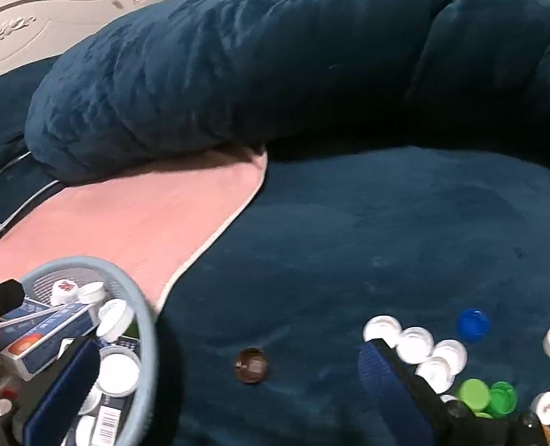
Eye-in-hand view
1. The spot at [213, 423] is how far from the camera?
21.4 centimetres
2. Where along the depth axis is the brown cap at [252, 365], counting from the camera?
23.8 centimetres
3. In terms of distance from the camera, by what margin does the spot at [384, 180] exceed the spot at [443, 335]?
18.3 centimetres
